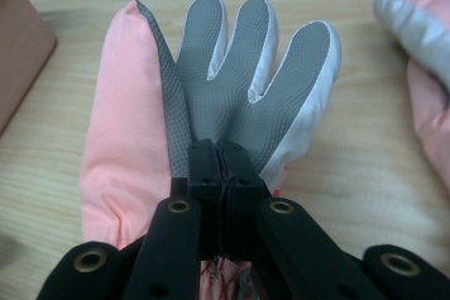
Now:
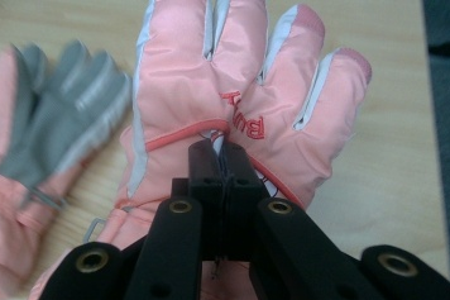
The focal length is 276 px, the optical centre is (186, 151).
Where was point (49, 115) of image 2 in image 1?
hidden
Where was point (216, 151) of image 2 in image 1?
moved
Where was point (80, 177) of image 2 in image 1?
hidden
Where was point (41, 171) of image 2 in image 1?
hidden
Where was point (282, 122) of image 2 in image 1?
out of view
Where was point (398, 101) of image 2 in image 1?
out of view
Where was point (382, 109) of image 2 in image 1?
out of view
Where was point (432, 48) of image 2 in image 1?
out of view
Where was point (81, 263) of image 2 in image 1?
on the gripper
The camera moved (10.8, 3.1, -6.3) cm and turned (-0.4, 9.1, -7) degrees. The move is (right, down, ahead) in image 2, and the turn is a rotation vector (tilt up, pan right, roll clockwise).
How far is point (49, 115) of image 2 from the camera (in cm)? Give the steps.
Match in image 1: hidden, so can't triangulate
Estimated depth ≈ 21.2 cm
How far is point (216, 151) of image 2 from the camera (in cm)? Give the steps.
Match in image 1: it moved, so can't triangulate
Estimated depth ≈ 11.2 cm
